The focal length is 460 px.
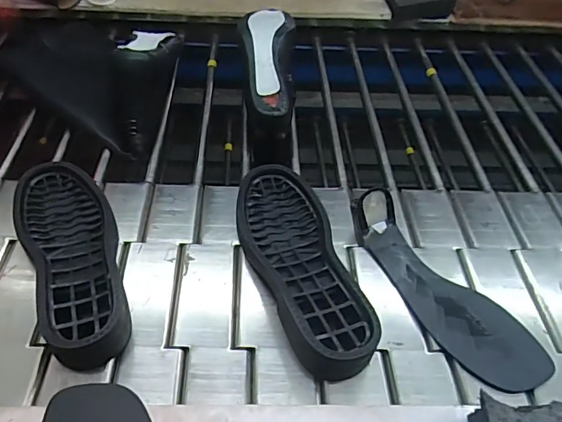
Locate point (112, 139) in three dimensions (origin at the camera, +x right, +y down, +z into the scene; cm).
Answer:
(-22.8, -9.7, 60.8)

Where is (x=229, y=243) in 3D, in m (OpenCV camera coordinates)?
(-0.060, 0.037, 0.528)

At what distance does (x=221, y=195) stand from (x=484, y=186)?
0.354 meters

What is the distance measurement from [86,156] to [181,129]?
387mm

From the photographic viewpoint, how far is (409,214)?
0.584 metres

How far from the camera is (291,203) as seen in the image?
0.567m

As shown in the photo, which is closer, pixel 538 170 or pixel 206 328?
pixel 206 328

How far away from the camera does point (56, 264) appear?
0.462m

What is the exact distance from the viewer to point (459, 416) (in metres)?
0.362

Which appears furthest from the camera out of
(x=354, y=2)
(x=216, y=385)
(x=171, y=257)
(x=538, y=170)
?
(x=538, y=170)

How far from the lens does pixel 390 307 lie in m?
0.488

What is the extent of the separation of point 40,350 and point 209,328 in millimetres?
161

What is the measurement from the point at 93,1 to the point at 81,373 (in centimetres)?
66.9

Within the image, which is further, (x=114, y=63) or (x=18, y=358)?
(x=114, y=63)

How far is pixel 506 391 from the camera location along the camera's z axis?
0.445 meters

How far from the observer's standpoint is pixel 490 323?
0.478 metres

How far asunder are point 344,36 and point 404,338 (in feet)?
2.015

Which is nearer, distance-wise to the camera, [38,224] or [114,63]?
[38,224]

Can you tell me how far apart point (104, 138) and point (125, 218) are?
5.44 inches

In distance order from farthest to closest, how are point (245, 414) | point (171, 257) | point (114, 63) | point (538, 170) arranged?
point (538, 170)
point (114, 63)
point (171, 257)
point (245, 414)

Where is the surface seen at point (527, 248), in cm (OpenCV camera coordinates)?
(28.7, 4.4, 56.0)

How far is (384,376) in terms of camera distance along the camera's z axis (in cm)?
44.0

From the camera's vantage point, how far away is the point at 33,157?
59.9cm
